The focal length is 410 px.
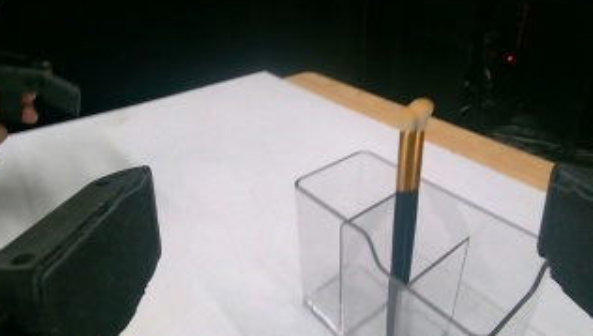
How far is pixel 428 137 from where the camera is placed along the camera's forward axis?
53.0 centimetres

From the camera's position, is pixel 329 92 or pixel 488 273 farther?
pixel 329 92

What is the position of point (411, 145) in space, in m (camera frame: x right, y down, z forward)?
(0.065, -0.013, 0.228)

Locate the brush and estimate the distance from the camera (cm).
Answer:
(406, 201), 23.2 cm

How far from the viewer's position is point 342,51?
1.514 m

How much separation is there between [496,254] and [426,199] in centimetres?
4.8

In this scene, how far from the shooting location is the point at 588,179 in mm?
76

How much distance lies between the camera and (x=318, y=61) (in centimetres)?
146.8

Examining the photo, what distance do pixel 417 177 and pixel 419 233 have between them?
0.047 metres

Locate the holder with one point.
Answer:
(413, 274)

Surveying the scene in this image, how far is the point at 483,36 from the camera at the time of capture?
5.765ft

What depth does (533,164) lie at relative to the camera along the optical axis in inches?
18.41

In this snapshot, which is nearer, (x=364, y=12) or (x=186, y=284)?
(x=186, y=284)

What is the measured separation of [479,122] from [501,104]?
0.181m

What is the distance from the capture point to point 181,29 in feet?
3.354

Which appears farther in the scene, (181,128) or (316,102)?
(316,102)

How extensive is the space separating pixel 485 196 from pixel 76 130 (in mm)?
509

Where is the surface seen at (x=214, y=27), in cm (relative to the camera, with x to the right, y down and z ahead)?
(-21.9, -38.1, 109.7)

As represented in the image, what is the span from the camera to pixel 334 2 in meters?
1.436
